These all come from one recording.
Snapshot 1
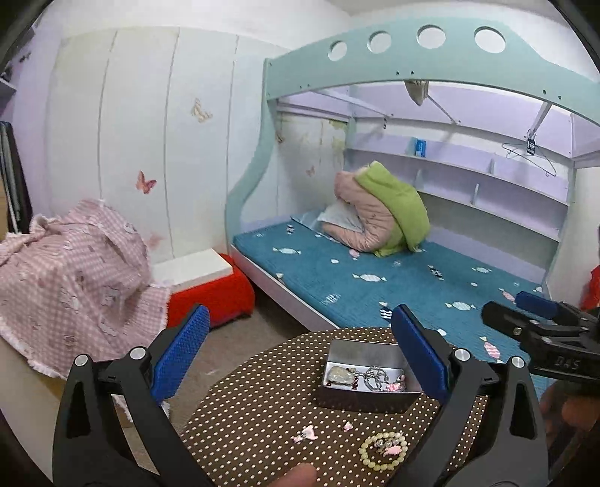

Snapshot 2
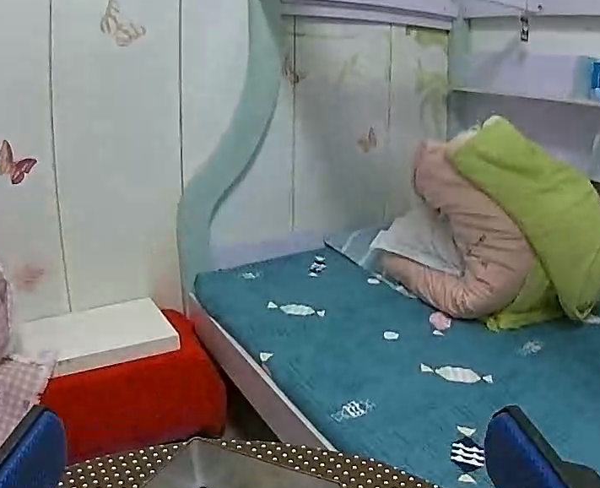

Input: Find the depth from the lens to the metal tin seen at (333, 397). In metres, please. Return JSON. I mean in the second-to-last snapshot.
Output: {"value_m": 0.259}
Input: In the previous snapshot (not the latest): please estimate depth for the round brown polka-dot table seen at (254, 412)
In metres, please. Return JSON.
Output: {"value_m": 0.263}
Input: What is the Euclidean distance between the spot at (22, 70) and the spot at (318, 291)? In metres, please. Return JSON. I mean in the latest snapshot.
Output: {"value_m": 1.113}
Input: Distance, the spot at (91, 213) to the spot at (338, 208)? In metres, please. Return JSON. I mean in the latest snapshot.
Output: {"value_m": 0.890}
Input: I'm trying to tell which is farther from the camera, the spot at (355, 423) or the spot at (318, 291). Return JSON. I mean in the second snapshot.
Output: {"value": "spot at (318, 291)"}
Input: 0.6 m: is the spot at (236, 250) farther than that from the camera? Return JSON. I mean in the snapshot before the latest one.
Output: {"value": true}
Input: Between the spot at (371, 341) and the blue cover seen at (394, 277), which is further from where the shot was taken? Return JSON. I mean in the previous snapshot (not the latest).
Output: {"value": "blue cover seen at (394, 277)"}
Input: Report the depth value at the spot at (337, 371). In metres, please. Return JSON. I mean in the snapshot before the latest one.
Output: {"value_m": 0.332}
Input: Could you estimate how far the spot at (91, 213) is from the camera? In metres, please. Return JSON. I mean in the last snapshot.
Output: {"value_m": 1.503}
